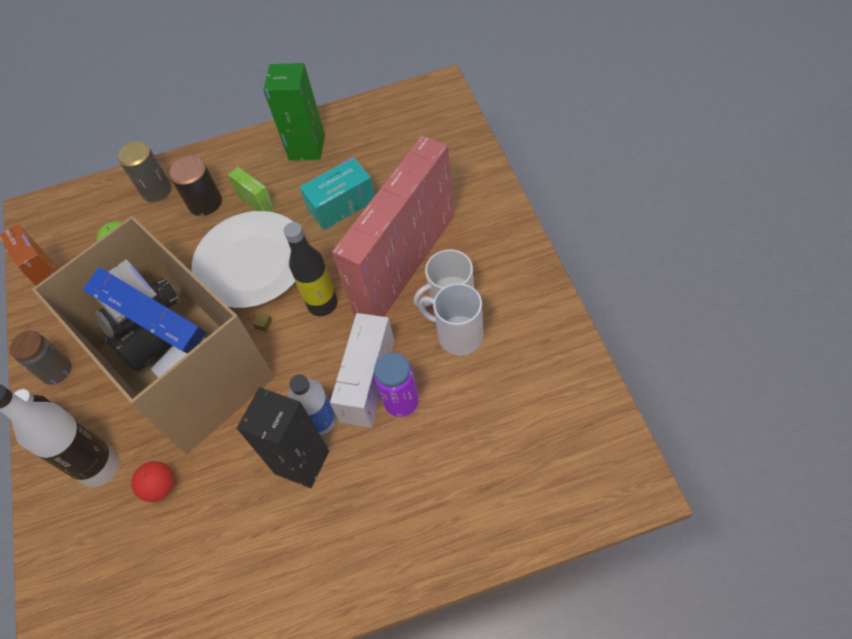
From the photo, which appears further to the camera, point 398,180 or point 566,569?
point 566,569

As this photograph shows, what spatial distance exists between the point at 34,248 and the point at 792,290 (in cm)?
188.9

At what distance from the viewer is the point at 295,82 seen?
142.1 centimetres

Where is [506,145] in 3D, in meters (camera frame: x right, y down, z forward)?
(0.266, -0.579, 2.435)

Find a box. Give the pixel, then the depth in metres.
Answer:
(144,311), 1.166 metres

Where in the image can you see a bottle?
[313,402]

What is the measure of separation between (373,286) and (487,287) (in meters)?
0.237

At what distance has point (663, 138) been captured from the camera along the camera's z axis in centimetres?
239.0

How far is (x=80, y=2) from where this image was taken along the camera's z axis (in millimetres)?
3040

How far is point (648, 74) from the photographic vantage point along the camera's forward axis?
8.329 feet

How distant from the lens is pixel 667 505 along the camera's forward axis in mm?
1151

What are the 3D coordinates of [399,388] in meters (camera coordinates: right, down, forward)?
(-0.042, 0.109, 1.168)

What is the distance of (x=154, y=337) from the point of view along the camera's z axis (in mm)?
1309

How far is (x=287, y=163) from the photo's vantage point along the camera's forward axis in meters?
1.588

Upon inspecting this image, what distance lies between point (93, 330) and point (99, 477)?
0.278m

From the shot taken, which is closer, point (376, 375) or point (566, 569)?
point (376, 375)

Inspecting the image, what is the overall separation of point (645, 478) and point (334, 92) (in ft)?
6.340

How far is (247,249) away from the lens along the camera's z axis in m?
1.474

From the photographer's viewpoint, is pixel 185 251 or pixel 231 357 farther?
pixel 185 251
